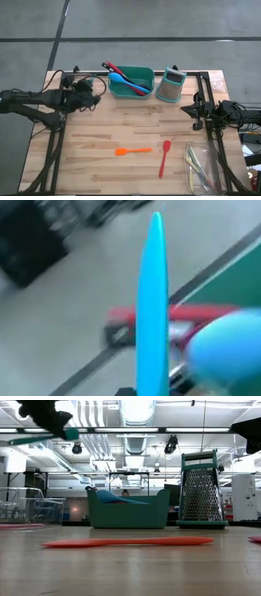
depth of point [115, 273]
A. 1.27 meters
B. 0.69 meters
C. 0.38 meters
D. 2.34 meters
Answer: D.
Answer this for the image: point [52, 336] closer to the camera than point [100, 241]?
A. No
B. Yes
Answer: B.
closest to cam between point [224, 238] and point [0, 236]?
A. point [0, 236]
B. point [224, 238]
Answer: B.
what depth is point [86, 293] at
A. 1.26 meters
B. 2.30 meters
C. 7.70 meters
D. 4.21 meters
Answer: B.
